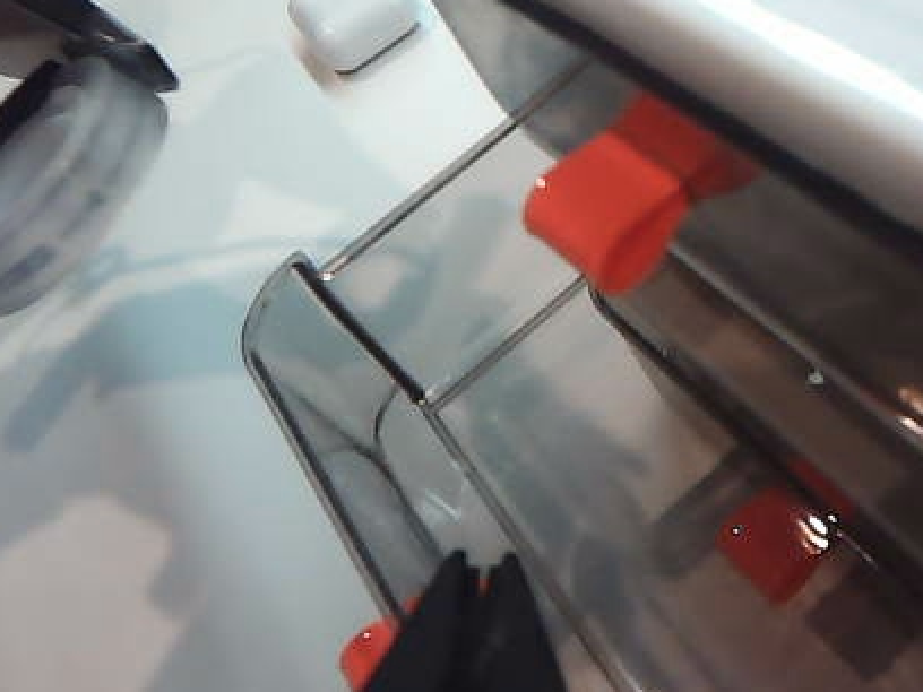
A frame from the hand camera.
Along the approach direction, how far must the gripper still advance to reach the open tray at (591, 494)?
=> 4.3 in
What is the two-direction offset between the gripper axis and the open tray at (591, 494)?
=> right: 0.3 in / down: 4.2 in
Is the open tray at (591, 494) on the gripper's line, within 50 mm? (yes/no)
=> no
